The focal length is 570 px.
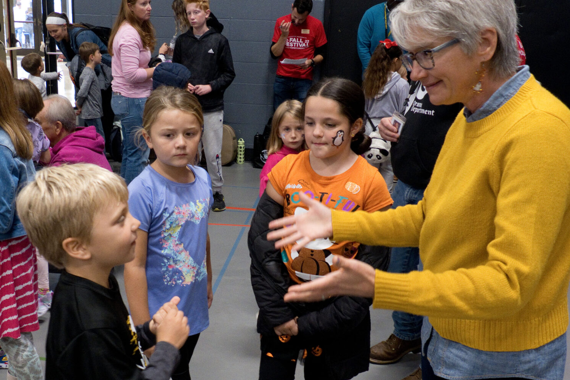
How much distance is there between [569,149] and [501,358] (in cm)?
48

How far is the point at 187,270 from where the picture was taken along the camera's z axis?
1.97 meters

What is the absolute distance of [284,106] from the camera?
9.43ft

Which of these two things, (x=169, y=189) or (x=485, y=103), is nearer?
(x=485, y=103)

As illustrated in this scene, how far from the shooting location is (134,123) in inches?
208

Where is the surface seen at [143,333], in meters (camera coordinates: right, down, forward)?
(-0.39, 0.40, 1.55)

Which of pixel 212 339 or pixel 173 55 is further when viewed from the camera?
pixel 173 55

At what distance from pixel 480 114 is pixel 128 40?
4274mm

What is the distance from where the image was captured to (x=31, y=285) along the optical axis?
2325mm

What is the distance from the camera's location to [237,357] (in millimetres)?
2973

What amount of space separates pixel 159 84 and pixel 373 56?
5.64ft

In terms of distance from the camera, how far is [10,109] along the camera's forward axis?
2195mm

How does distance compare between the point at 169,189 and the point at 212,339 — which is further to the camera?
the point at 212,339

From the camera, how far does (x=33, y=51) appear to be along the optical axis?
440 inches

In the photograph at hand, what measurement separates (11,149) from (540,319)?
187 cm

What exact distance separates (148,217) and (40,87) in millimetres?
5007

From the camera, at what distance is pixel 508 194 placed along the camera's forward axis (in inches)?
44.8

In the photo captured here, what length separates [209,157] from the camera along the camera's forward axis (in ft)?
17.6

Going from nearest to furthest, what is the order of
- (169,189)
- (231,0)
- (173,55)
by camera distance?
(169,189), (173,55), (231,0)

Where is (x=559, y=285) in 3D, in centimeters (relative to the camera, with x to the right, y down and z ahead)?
(59, 21, 125)

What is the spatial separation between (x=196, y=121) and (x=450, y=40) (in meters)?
1.08

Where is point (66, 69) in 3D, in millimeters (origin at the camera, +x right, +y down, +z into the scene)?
(-5058, -2777, 13134)

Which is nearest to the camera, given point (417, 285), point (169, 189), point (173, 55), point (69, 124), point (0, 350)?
point (417, 285)
